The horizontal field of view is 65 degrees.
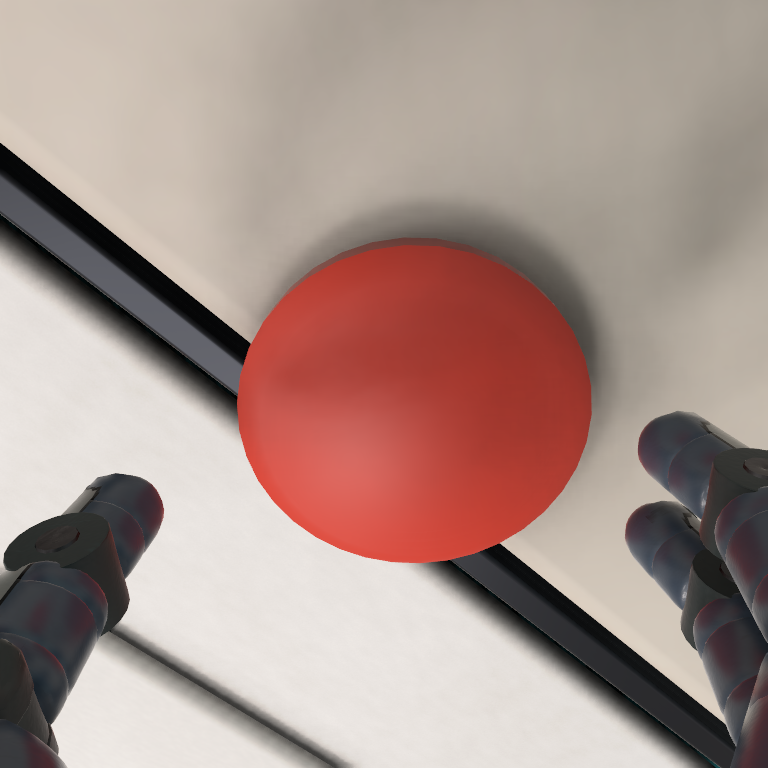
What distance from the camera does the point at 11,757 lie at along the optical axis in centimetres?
6.2

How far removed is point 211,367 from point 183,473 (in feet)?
0.390

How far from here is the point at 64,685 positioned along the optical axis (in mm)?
80

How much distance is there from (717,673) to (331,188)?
0.391 feet

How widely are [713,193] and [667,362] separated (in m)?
0.042

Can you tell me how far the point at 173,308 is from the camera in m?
0.467

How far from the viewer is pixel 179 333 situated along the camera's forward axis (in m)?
0.474

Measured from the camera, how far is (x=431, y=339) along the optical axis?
0.456 ft

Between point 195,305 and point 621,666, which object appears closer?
point 195,305

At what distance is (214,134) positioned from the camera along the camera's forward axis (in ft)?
0.448

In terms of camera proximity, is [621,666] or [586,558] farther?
[621,666]

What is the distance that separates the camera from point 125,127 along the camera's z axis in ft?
0.447

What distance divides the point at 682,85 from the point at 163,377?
1.505 feet

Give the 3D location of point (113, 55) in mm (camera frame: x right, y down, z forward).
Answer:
(-59, -71, 131)

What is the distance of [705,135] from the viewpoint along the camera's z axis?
0.134 m

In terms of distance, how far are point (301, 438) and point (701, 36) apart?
126 mm

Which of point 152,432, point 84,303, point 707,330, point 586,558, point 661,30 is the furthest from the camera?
point 152,432

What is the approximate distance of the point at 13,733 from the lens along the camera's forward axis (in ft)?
0.214

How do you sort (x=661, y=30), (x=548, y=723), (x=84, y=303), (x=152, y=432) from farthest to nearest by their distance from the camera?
(x=548, y=723), (x=152, y=432), (x=84, y=303), (x=661, y=30)

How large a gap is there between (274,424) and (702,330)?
111 mm

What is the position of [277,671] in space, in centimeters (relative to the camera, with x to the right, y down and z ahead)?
(-11.4, 30.6, 64.0)

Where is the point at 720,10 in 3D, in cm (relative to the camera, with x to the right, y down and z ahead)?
(7.0, -7.8, 12.5)
